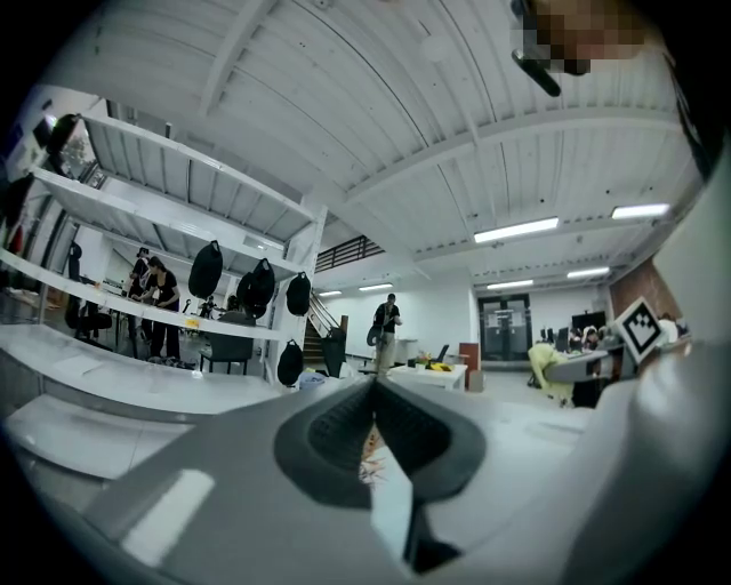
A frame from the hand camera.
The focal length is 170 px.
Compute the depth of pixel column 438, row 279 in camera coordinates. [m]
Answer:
around 4.38 meters
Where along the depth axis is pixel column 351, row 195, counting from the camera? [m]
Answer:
around 2.03 meters
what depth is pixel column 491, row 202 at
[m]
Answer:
around 1.72 meters
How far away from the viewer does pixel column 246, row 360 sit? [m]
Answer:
around 1.27 meters
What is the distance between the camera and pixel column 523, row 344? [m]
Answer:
around 4.27 meters
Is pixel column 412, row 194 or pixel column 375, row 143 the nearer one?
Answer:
pixel column 375, row 143
